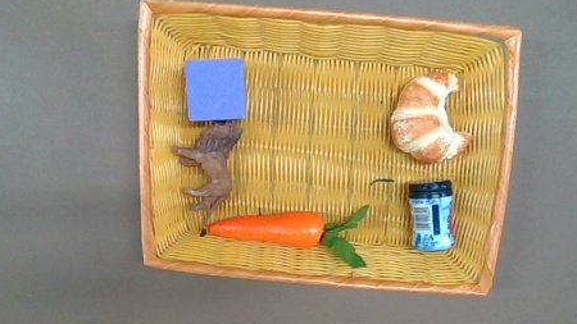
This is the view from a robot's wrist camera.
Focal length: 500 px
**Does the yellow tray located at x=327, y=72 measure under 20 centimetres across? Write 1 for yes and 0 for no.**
0

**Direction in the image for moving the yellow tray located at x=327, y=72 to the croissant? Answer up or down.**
down

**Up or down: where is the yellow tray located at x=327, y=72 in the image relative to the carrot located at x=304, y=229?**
up

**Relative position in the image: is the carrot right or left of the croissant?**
left

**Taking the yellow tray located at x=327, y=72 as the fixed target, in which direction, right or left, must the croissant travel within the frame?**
left

